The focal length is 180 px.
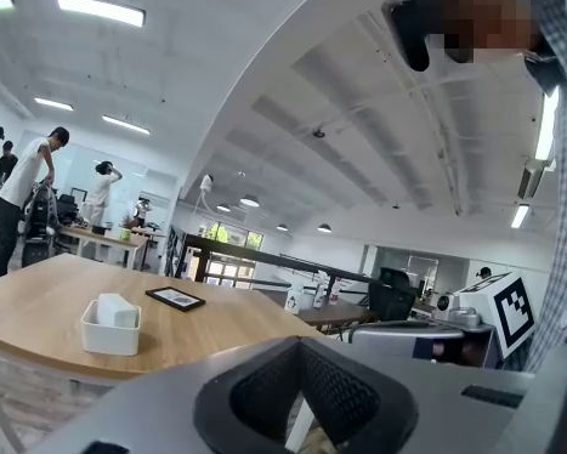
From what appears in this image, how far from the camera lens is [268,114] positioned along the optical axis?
3341 millimetres

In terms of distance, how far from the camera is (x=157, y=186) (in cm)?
476.0

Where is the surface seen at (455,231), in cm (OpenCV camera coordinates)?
(469.7, -0.7, 382.2)

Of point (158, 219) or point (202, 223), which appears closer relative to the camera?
point (158, 219)

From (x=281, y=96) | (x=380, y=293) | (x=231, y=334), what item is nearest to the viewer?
(x=231, y=334)

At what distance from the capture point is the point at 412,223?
473.5 centimetres

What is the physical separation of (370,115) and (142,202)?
5789mm

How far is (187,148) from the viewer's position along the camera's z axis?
5.07m

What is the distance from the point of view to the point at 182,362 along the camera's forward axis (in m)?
0.32

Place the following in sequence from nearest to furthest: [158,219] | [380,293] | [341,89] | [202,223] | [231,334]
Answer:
[231,334] → [380,293] → [341,89] → [158,219] → [202,223]

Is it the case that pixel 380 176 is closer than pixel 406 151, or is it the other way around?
pixel 406 151

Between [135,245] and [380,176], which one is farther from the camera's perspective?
[380,176]

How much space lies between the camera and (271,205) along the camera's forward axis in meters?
6.65

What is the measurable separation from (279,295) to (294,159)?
4079mm

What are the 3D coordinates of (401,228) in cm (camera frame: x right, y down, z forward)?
(354.3, -0.9, 490.9)

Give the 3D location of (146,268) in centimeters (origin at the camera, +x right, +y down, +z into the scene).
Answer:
(-284.4, 79.3, 328.8)

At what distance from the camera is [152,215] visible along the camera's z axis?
4852 millimetres

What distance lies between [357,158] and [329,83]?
6.449 ft

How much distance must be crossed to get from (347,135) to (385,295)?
123.97 inches

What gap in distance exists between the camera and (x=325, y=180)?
5.21m

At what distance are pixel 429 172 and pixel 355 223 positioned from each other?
2.90 meters

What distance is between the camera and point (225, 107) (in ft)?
5.01

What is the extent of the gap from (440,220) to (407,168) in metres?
2.10
